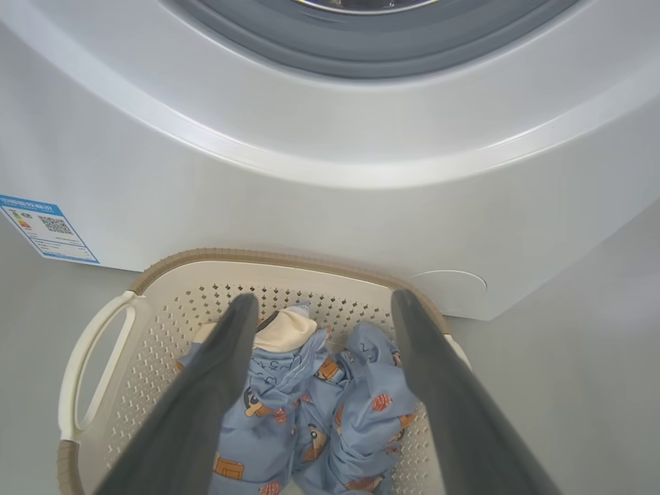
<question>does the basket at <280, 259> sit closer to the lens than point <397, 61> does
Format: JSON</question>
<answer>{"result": false}</answer>
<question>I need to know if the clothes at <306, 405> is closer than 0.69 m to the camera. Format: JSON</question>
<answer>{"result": true}</answer>
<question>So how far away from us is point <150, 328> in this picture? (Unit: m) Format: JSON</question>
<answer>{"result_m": 0.294}</answer>
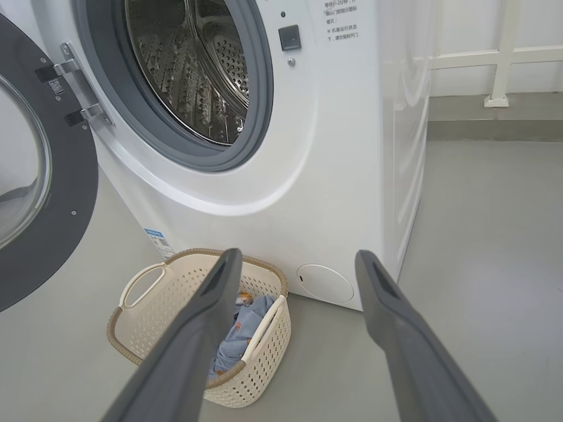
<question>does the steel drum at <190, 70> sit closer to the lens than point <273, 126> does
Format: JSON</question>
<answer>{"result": false}</answer>
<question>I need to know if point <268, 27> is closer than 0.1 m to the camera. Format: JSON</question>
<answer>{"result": false}</answer>
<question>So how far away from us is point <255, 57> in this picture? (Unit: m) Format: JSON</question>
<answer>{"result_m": 0.312}</answer>
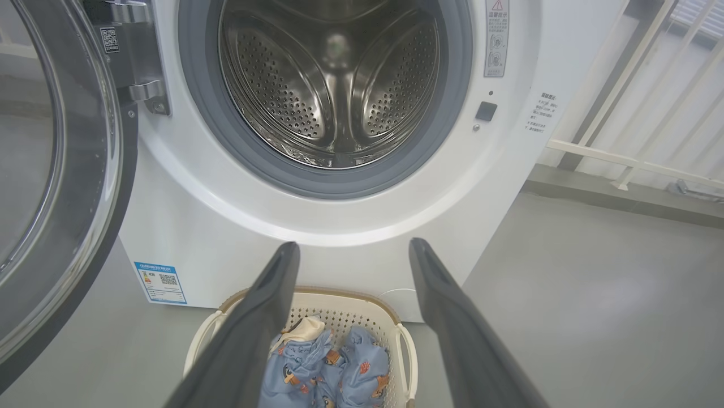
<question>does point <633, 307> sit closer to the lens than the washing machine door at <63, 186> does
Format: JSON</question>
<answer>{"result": false}</answer>
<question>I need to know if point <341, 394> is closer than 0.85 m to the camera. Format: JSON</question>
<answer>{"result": true}</answer>
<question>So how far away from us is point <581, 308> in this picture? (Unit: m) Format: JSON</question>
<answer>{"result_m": 0.706}</answer>
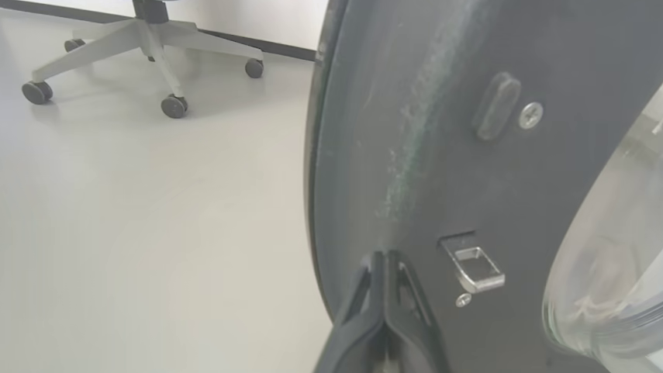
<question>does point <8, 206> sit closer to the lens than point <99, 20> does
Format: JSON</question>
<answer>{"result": true}</answer>
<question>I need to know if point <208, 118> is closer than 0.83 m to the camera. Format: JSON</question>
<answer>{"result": false}</answer>
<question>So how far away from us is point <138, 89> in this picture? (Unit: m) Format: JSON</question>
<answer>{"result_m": 1.182}</answer>
